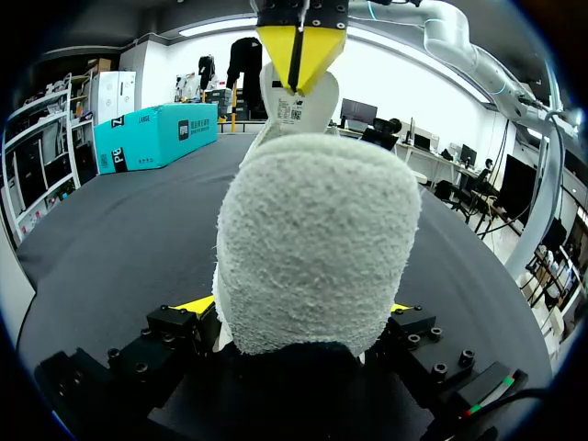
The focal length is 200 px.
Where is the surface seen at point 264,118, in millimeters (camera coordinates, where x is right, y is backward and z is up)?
(-400, -2441, 1525)

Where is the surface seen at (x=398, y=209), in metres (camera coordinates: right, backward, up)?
(0.026, -0.043, 0.004)

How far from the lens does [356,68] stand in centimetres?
228.0

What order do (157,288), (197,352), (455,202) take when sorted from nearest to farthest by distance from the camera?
1. (197,352)
2. (157,288)
3. (455,202)

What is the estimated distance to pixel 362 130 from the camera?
2560 mm

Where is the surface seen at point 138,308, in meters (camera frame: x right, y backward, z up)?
(-0.117, -0.103, -0.063)

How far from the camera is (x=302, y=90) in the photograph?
74mm

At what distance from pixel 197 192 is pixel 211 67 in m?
2.694

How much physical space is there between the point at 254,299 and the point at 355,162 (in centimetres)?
4.6

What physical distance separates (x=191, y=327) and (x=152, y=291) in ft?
0.302

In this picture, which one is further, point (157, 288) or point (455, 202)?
point (455, 202)

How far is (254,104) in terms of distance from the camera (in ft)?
6.613

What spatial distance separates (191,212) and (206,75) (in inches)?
106.25

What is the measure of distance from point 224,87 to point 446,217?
130.15 inches

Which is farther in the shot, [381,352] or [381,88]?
[381,88]

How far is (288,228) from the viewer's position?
46mm

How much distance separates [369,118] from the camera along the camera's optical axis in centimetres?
263.8

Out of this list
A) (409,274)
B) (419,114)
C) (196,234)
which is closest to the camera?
(409,274)

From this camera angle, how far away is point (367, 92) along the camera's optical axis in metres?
2.495

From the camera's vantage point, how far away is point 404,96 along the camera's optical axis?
2.436m

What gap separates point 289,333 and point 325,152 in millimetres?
52

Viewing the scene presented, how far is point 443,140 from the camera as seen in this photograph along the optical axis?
274.1 centimetres

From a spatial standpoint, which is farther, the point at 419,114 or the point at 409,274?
the point at 419,114
